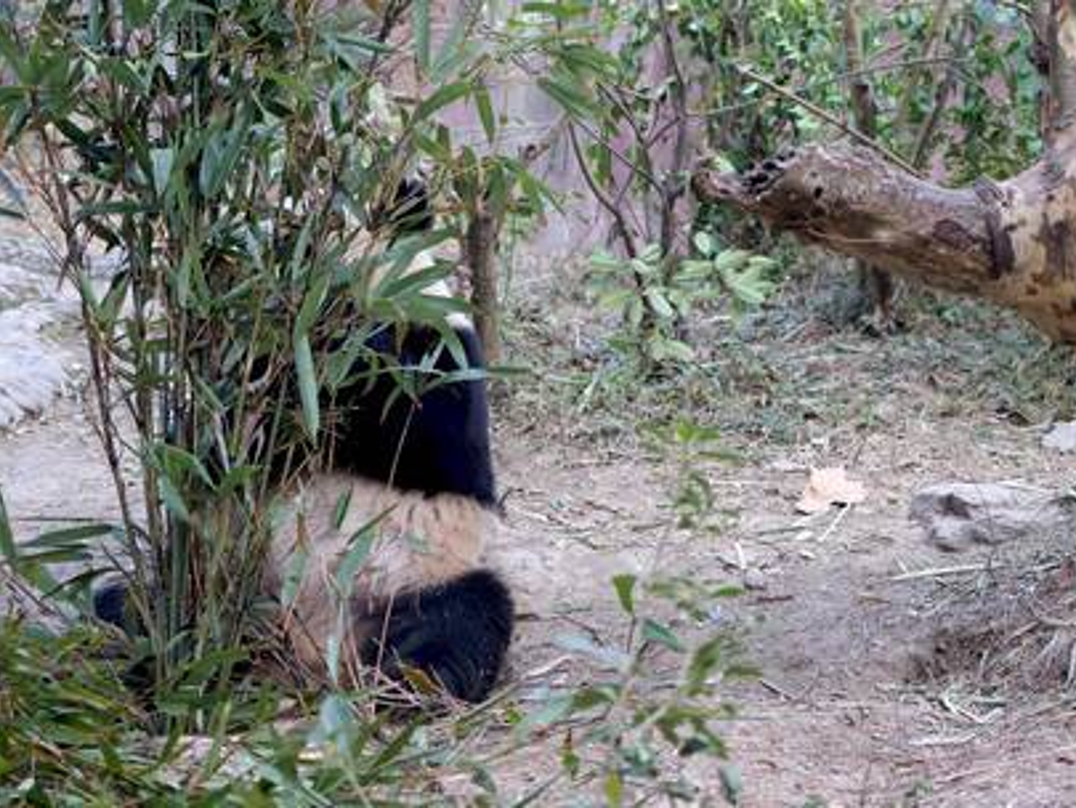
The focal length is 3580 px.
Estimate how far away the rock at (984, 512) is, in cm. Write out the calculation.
Endpoints: (910, 516), (1058, 516)
True size ≈ 35.1 cm
Size in the image = 1058 - 910 = 148 px
Depth = focal length × true size / size in the image = 3580 × 35.1 / 148 = 849.0 cm
